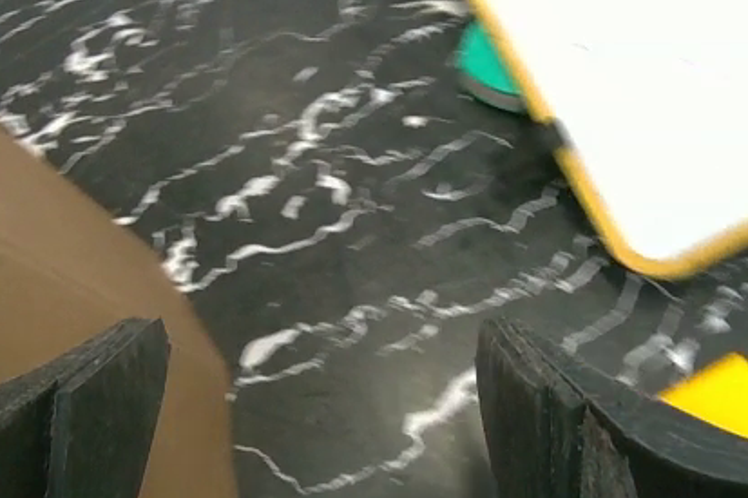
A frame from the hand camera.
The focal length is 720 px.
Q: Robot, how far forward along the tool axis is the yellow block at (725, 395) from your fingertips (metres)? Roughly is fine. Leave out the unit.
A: 0.04
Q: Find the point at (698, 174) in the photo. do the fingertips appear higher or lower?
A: lower
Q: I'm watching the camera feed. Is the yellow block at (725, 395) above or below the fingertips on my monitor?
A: below
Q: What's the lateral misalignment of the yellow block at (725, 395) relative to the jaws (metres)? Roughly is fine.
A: right by 0.14
